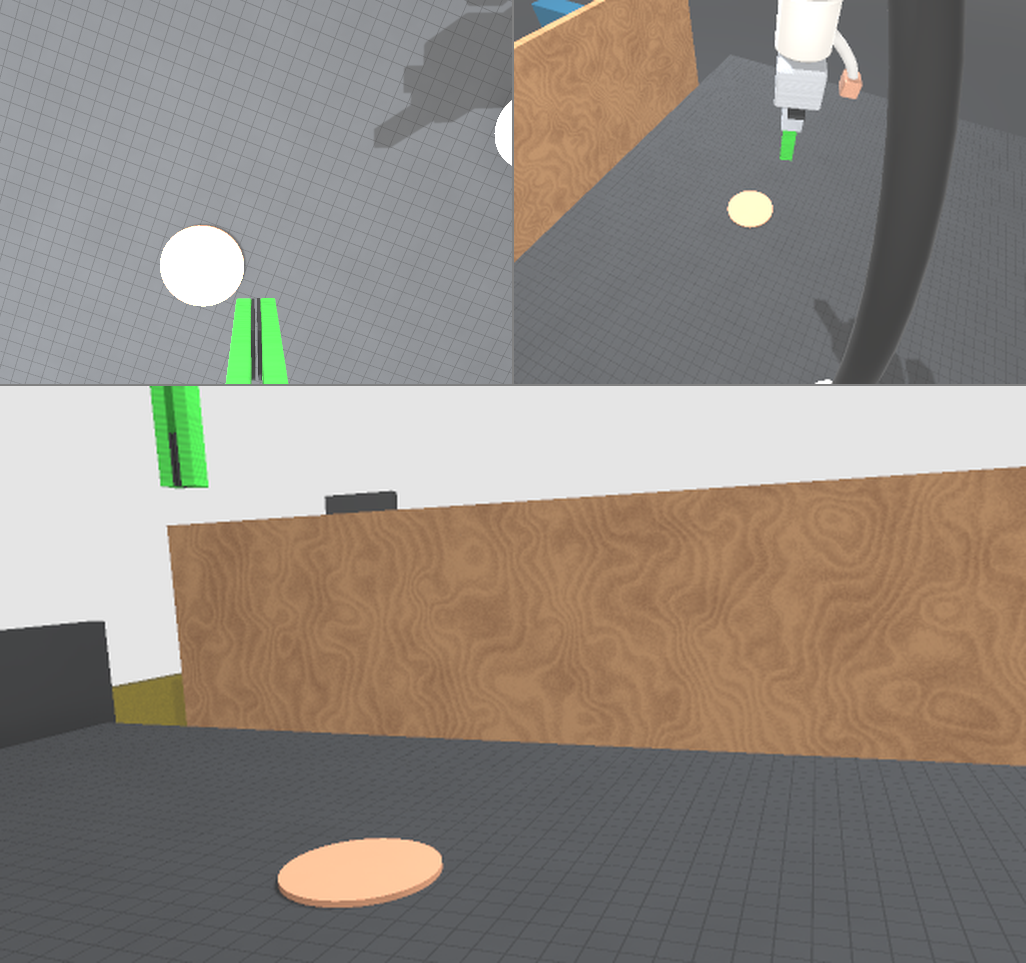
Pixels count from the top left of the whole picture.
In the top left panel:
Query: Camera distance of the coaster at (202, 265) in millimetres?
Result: 366 mm
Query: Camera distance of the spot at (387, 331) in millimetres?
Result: 385 mm
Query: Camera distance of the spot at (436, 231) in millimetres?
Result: 369 mm
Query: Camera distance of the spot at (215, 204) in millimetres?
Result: 361 mm
